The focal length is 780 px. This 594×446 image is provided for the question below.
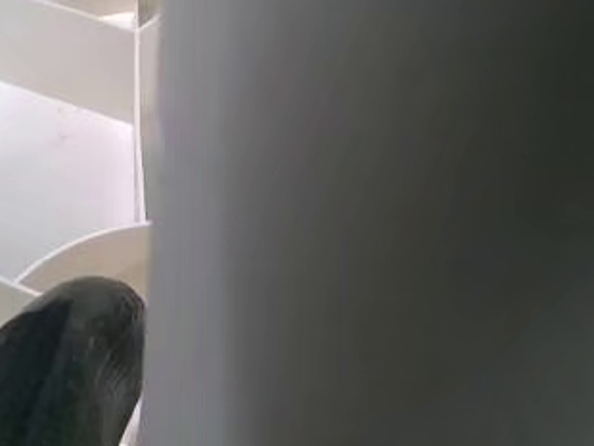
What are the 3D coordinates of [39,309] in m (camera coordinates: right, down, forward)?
(-0.026, 0.009, 0.076)

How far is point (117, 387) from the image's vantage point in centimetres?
7.4

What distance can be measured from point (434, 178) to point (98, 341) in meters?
0.038

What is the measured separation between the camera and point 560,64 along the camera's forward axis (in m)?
0.053

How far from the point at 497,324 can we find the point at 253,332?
0.018 m

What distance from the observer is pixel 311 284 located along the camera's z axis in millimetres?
53

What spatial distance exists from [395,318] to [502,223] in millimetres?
10

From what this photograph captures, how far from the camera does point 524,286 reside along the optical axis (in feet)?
0.193

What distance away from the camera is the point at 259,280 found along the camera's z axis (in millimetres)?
53

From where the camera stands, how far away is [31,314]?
76 mm

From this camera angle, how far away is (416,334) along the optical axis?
0.193 feet

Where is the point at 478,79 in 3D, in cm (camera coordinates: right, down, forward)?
(1.2, -0.9, 5.2)

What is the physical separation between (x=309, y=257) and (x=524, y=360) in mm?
21

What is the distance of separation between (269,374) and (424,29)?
28mm

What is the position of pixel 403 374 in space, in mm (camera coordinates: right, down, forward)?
(8, 11, 60)

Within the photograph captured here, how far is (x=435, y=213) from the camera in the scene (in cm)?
5.5

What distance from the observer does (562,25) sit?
5.2cm
